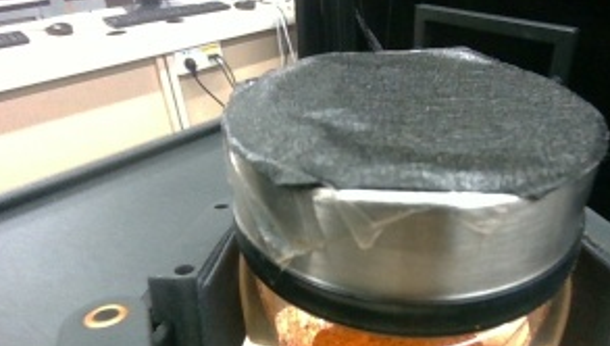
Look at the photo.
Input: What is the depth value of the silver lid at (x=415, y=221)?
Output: 2.0 inches from the camera.
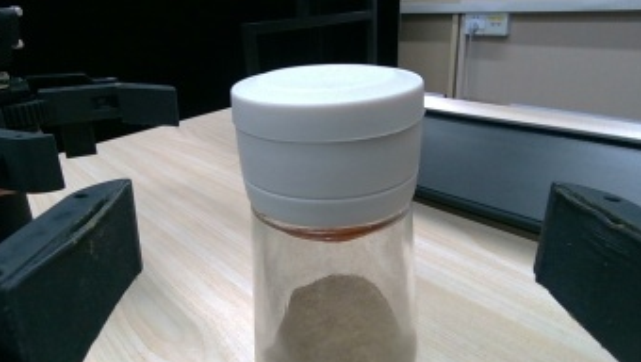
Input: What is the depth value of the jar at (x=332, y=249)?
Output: 4.5 inches from the camera.
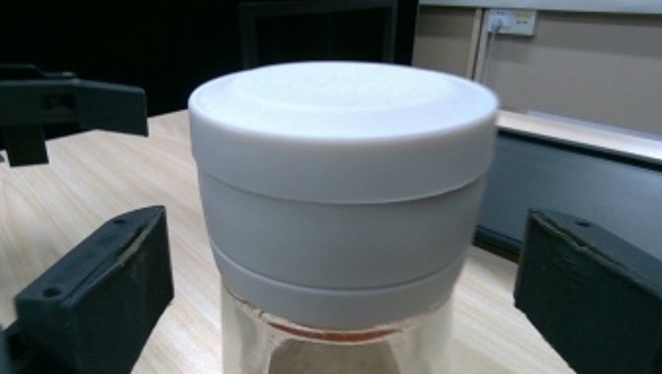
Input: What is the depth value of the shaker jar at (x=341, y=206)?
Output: 2.4 inches from the camera.
